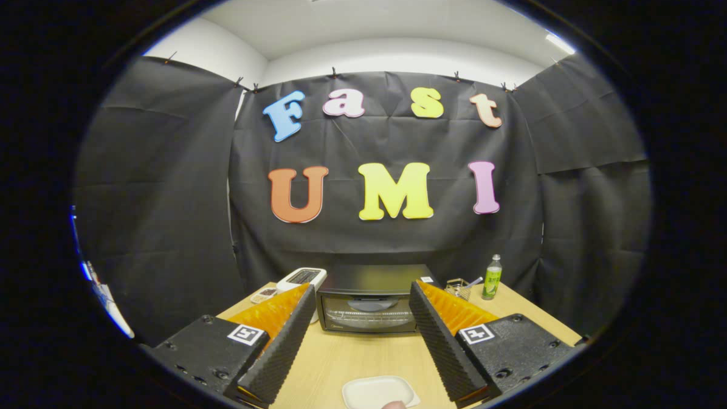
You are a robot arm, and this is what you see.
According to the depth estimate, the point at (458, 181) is 86.7 cm from the camera.
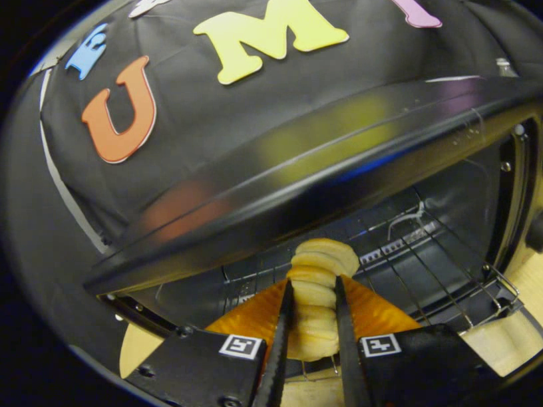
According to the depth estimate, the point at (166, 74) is 40.0 cm from the camera.
